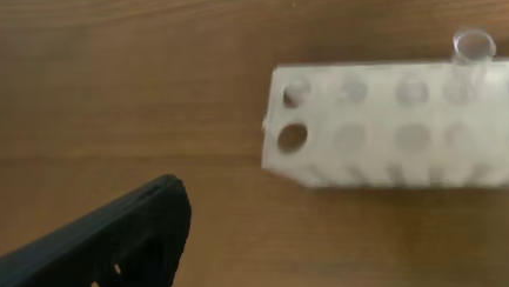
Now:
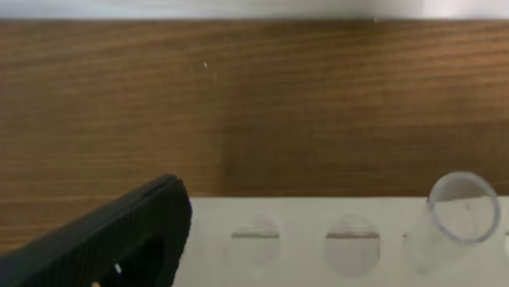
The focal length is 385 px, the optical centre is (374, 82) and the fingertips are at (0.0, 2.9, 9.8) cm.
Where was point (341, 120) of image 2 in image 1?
[400, 40]
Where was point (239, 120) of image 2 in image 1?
[322, 43]
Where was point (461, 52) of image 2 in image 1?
out of view
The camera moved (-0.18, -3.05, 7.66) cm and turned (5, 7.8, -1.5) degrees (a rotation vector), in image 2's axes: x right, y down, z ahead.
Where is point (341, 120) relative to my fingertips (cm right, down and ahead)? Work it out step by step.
Match in image 1: (400, 40)
Lens distortion: small
Without the rotation = (400, 40) rotated by (-5, -7.8, 1.5) degrees = (348, 74)
Parallax in y = 74 - 120 = -46 px
Pixels from centre = 74 - 82 = -8 px
Depth = (focal length × move down - pixels from centre × move ahead) / parallax = (385 × (-3.05) - (-8) × 7.66) / (-46) = (-1174.25 - (-61.28)) / (-46) = -1112.97 / (-46) = 24.2 cm
Right of the camera = (x - centre x) × depth / focal length = (341 - 374) × 24.2 / 385 = -2.1 cm
Down from the camera = (y - centre y) × depth / focal length = (120 - 82) × 24.2 / 385 = 2.4 cm
Offset = (right, down, depth) - fingertips = (-2.1, 2.4, 24.2) - (0.0, 2.9, 9.8) = (-2.1, -0.5, 14.4) cm
Between the fingers? no
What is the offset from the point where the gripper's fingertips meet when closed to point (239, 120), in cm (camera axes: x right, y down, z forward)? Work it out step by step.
Match in image 1: (322, 43)
Lens distortion: small
Without the rotation = (322, 43) rotated by (-5, -7.8, 1.5) degrees = (268, 74)
Parallax in y = 74 - 120 = -46 px
Pixels from centre = 74 - 82 = -8 px
Depth = (focal length × move down - pixels from centre × move ahead) / parallax = (385 × (-3.05) - (-8) × 7.66) / (-46) = (-1174.25 - (-61.28)) / (-46) = -1112.97 / (-46) = 24.2 cm
Right of the camera = (x - centre x) × depth / focal length = (239 - 374) × 24.2 / 385 = -8.5 cm
Down from the camera = (y - centre y) × depth / focal length = (120 - 82) × 24.2 / 385 = 2.4 cm
Offset = (right, down, depth) - fingertips = (-8.5, 2.4, 24.2) - (0.0, 2.9, 9.8) = (-8.5, -0.5, 14.4) cm
Between the fingers? no
